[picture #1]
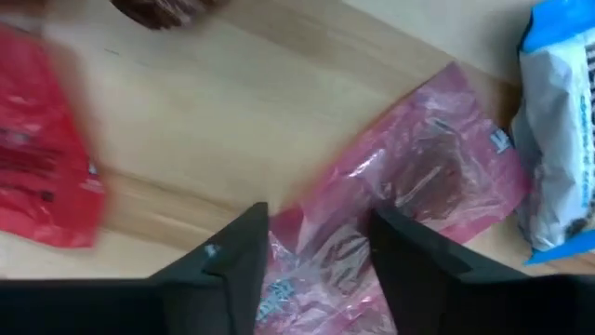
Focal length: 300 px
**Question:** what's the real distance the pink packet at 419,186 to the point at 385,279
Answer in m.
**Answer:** 0.036 meters

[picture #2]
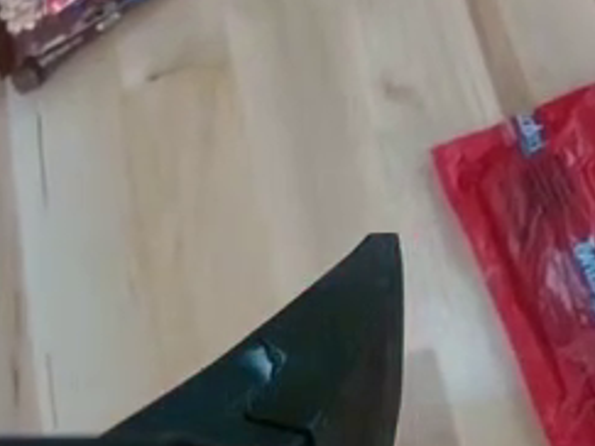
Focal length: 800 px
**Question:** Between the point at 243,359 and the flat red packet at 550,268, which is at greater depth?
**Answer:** The flat red packet at 550,268

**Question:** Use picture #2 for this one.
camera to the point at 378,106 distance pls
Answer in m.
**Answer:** 0.275 meters

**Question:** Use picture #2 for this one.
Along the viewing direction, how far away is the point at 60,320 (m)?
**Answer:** 0.298 meters

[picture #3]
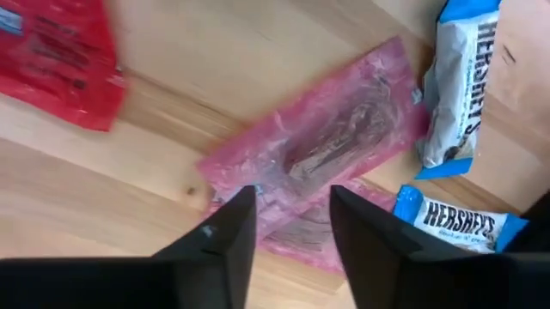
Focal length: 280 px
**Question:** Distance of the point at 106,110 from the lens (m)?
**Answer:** 0.123 meters

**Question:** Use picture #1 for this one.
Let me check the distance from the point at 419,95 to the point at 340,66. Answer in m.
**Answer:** 0.028 meters

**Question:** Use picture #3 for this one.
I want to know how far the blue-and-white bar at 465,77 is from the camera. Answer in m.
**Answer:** 0.123 meters

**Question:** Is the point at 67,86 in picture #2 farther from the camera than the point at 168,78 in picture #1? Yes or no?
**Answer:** Yes

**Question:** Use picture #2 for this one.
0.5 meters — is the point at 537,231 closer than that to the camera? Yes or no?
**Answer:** Yes

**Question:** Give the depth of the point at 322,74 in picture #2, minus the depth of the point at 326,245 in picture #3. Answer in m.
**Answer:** 0.107 meters

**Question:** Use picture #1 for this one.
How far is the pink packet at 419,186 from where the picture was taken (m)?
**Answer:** 0.108 meters

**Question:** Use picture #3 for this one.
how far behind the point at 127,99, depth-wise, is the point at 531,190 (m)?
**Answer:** 0.053 meters

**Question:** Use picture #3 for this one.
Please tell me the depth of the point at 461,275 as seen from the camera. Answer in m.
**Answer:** 0.044 meters

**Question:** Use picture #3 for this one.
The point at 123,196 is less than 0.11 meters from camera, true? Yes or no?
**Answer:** No

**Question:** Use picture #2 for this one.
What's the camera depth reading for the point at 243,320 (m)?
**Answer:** 0.275 meters

